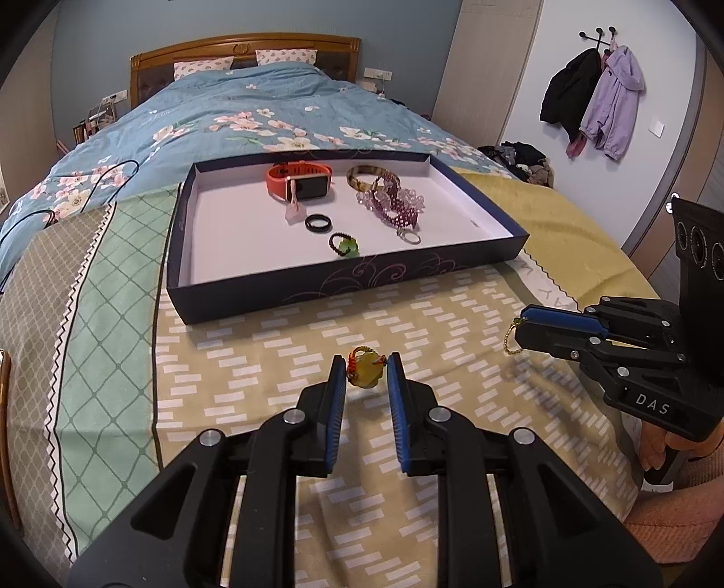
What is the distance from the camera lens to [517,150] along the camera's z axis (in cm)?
139.7

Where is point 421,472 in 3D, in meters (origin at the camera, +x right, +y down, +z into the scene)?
(0.016, 0.051, 0.066)

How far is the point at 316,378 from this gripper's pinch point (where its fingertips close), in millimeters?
30

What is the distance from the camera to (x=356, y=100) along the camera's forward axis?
1.18 m

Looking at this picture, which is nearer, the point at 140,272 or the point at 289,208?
the point at 140,272

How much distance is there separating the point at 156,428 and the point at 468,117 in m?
2.56

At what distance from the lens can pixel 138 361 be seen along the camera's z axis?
0.391ft

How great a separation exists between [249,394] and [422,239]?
0.626ft

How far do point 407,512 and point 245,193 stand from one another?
28.8 centimetres

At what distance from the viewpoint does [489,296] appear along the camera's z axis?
0.21 metres

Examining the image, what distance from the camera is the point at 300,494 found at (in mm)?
98

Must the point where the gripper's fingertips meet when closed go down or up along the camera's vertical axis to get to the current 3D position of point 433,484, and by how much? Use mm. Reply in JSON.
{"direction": "down", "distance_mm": 60}

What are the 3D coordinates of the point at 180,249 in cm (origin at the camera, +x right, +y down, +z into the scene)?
(-12.3, -2.8, 15.5)

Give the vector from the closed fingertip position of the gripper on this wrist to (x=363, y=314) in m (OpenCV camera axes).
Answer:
(-0.001, -0.020, 0.046)

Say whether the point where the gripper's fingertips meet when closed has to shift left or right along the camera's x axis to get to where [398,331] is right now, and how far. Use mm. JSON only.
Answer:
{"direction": "right", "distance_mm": 21}

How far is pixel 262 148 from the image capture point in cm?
45.8

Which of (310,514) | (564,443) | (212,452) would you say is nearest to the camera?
(212,452)

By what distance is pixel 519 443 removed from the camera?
0.06 metres

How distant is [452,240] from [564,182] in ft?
5.53

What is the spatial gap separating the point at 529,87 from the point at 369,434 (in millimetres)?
2192

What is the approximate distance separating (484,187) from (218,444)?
1.422ft

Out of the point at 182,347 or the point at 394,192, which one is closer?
the point at 182,347

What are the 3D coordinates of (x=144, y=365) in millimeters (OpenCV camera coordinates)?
(-127, 43, 119)

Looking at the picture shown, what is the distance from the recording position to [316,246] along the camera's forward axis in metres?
0.21

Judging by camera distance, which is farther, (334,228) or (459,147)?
(459,147)

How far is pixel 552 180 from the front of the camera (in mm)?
1380

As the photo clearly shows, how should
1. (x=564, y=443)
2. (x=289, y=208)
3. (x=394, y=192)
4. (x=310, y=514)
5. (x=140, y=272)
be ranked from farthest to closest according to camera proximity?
(x=394, y=192) > (x=289, y=208) > (x=140, y=272) > (x=564, y=443) > (x=310, y=514)
